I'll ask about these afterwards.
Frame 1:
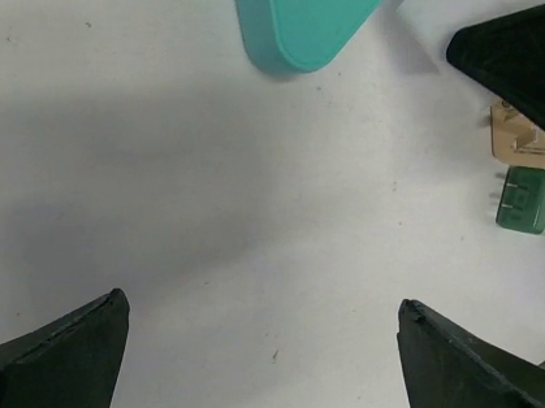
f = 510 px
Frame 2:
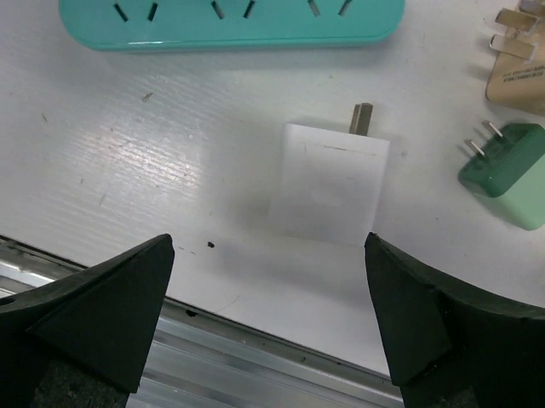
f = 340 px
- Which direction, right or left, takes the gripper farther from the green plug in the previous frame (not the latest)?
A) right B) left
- B)
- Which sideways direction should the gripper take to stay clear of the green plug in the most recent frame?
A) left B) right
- A)
